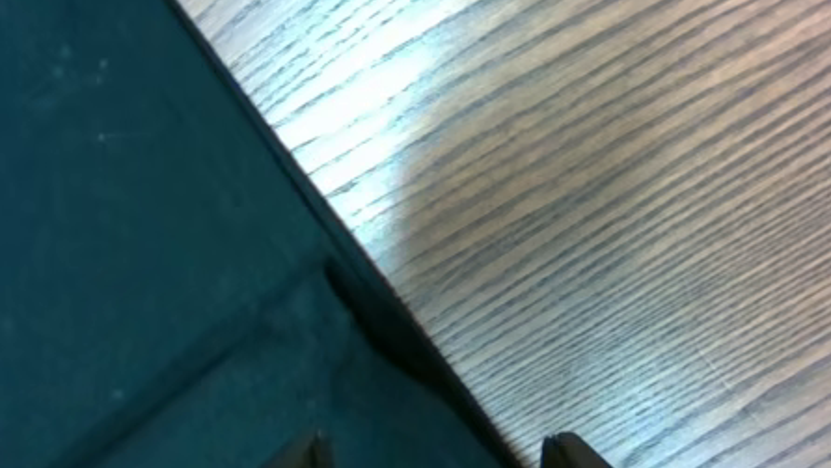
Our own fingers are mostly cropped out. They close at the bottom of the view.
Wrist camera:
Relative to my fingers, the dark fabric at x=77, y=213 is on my left.
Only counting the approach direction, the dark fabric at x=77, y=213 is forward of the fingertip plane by 4.5 inches.
